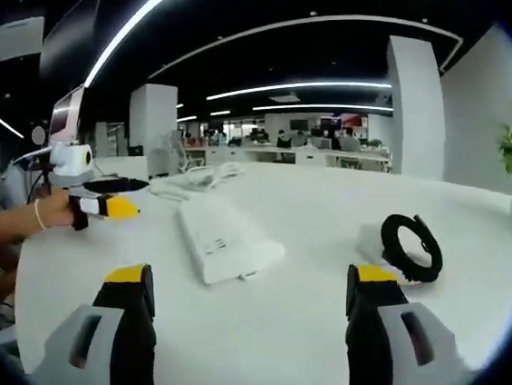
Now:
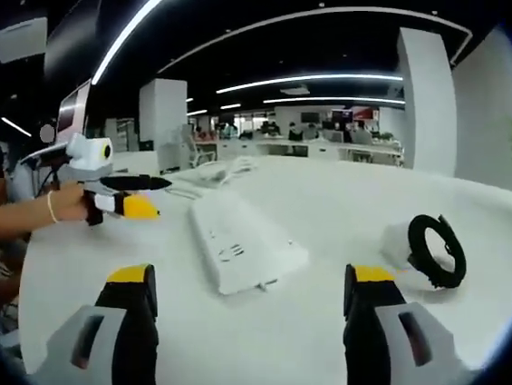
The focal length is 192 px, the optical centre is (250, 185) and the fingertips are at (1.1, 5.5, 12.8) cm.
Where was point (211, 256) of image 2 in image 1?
[197, 252]
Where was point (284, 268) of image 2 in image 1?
[264, 263]
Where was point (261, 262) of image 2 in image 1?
[242, 256]
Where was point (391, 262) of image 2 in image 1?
[367, 259]
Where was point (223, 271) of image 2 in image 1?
[207, 262]
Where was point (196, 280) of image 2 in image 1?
[184, 274]
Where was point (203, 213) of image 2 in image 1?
[190, 215]
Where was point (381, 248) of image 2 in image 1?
[357, 245]
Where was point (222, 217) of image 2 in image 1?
[209, 218]
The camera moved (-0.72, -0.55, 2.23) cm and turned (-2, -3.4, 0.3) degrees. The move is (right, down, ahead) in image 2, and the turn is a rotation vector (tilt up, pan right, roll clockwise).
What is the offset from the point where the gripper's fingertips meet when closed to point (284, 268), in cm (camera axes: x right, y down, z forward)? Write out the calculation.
Match in image 1: (264, 263)
Lens distortion: too large to triangulate
Depth ≈ 17.2 cm
Right of the camera ≈ 3.4 cm
Down from the camera ≈ 8.0 cm
From the fingertips = (right, down, depth) − fingertips = (3.4, 8.0, 17.2) − (1.1, 5.5, 12.8) = (2.3, 2.5, 4.4) cm
Between the fingers? no
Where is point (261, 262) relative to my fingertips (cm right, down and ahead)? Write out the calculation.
Match in image 1: (242, 256)
Lens distortion: small
Without the rotation = (242, 256) rotated by (2, 3.4, -0.3) degrees = (254, 248)
Disparity in y = 248 − 262 = -14 px
Pixels from centre = 248 − 185 = 63 px
Depth = (focal length × move down − pixels from centre × move ahead) / disparity = (192 × (-0.55) − 63 × 2.23) / (-14) = (-105.6 − 140.49) / (-14) = -246.09 / (-14) = 17.6 cm
Right of the camera ≈ 1.1 cm
Down from the camera ≈ 7.5 cm
From the fingertips = (right, down, depth) − fingertips = (1.1, 7.5, 17.6) − (1.1, 5.5, 12.8) = (0.0, 2.0, 4.8) cm
Between the fingers? no
